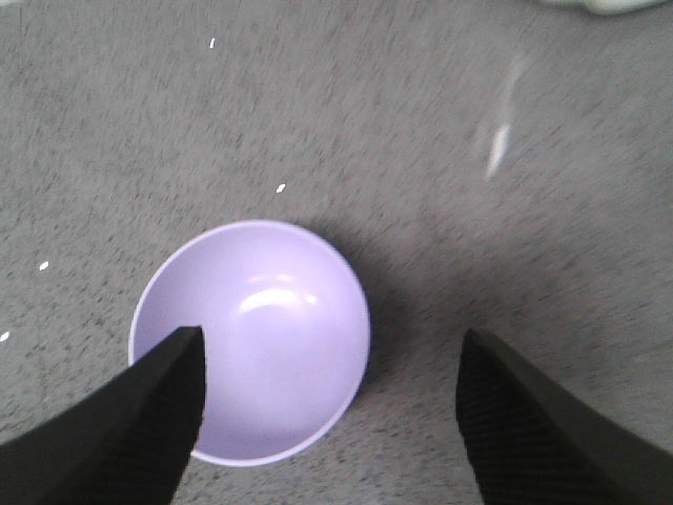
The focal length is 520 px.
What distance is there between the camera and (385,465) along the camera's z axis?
290 millimetres

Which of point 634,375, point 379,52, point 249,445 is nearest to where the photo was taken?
point 249,445

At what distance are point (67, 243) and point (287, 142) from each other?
0.553 ft

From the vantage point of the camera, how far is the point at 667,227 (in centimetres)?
31.9

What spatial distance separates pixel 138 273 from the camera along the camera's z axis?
34.9cm

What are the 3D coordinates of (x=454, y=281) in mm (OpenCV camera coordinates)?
(73, 28, 322)

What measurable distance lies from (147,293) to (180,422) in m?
0.202

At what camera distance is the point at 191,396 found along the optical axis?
0.103 meters

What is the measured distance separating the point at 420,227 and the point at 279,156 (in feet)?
0.368

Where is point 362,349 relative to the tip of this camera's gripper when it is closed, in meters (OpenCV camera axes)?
(0.013, 0.032, 0.160)

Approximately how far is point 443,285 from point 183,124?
223 millimetres

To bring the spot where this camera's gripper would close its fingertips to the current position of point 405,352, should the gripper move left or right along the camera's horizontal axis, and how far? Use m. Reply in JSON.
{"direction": "right", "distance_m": 0.041}

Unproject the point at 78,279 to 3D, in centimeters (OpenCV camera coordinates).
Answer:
(-17.5, 2.9, 35.2)

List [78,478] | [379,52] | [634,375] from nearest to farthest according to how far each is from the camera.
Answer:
[78,478] < [634,375] < [379,52]

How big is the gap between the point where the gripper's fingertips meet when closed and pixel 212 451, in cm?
16.5

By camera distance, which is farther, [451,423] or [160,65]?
[160,65]

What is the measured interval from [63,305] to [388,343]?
21.7 cm

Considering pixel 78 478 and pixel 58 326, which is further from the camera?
pixel 58 326

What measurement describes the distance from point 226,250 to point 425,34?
0.224 meters

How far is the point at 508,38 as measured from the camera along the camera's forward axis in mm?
382

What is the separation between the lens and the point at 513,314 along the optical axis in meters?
0.312

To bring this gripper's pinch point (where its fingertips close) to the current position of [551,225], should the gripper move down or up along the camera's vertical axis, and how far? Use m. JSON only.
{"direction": "up", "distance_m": 0.037}

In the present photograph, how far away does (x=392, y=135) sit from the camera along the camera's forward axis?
36.3 centimetres

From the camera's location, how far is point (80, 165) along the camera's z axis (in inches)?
15.14

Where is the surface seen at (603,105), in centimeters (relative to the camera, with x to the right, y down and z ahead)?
(18.0, -8.9, 35.4)

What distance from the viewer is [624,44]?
36.9 centimetres

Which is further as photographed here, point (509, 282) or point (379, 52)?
point (379, 52)
